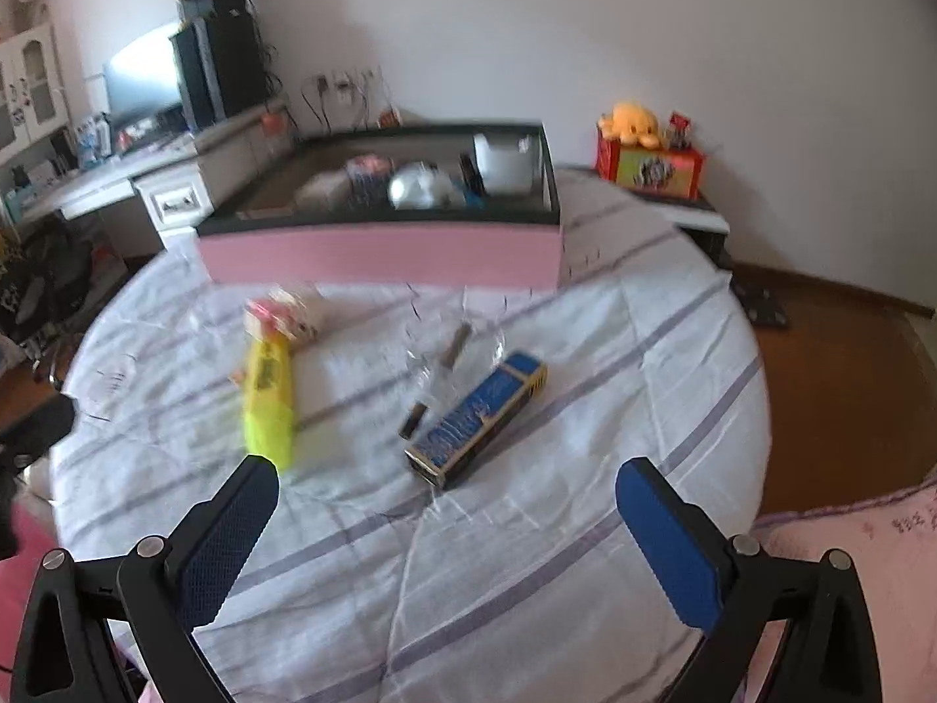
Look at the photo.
Ignore everything else; how wide is the blue box? Round it.

2 centimetres

